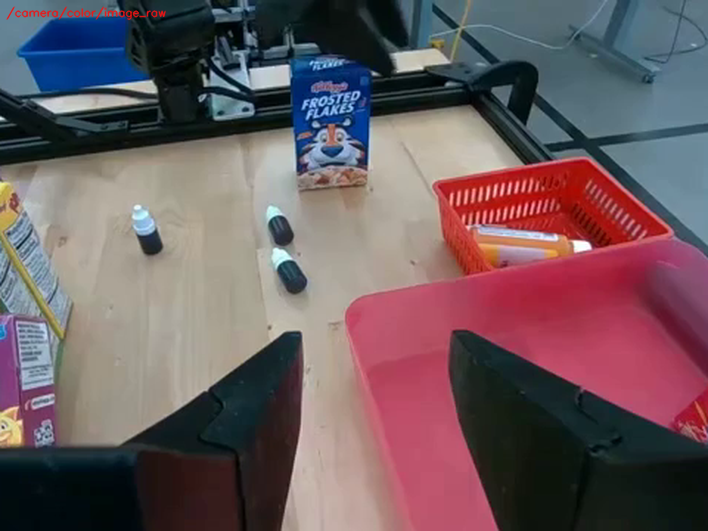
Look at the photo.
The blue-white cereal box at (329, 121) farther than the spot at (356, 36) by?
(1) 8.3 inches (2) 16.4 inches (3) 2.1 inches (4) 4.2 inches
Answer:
4
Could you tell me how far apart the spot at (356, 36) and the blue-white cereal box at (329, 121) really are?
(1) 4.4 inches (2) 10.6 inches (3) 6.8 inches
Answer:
1
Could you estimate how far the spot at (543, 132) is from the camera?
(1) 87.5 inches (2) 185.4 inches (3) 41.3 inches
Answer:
1
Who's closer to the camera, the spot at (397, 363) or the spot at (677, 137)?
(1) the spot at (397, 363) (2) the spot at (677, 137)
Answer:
1
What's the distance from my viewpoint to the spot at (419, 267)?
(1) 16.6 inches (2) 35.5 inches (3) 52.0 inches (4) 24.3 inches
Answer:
1
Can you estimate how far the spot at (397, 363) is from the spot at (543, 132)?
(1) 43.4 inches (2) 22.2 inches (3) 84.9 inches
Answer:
3
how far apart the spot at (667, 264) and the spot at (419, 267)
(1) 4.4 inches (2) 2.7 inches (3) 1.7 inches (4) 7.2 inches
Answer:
4
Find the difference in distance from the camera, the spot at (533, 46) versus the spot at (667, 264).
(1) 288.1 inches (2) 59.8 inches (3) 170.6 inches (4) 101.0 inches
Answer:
4
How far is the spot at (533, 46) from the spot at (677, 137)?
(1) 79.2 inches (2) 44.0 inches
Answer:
2
